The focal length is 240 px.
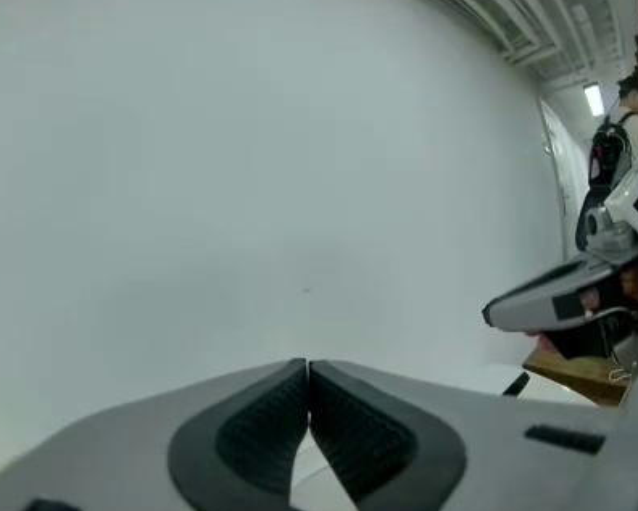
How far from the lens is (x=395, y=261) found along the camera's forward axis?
0.747 meters

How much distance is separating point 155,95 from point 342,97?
0.537 metres

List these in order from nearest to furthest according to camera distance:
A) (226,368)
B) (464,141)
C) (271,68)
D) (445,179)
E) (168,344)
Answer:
(168,344) → (226,368) → (271,68) → (445,179) → (464,141)

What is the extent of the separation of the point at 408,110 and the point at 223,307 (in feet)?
3.043

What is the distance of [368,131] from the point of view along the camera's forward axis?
28.44 inches

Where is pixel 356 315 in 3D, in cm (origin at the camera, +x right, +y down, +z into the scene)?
(10.7, 16.8, 67.2)

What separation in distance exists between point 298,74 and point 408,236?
61.1cm

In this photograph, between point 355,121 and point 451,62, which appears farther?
point 451,62

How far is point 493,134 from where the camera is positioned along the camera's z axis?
3.810 ft

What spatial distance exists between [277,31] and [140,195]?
65.1 centimetres

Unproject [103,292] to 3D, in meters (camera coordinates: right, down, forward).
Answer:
(-0.446, 0.081, 0.401)

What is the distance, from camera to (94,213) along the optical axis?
393 mm

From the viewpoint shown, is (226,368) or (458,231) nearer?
(226,368)

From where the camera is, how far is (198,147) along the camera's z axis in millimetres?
496

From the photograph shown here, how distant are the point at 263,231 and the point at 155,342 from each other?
1.147 ft

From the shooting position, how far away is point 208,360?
1.623ft

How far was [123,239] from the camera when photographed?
1.387 ft

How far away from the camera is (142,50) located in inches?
16.42

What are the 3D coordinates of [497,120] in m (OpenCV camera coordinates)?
(1.123, -0.835, 1.210)

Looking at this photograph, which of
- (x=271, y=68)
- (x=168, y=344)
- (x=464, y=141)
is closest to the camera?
(x=168, y=344)

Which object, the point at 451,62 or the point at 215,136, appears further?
the point at 451,62

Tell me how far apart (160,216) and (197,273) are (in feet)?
0.484

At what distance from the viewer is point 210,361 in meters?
0.496
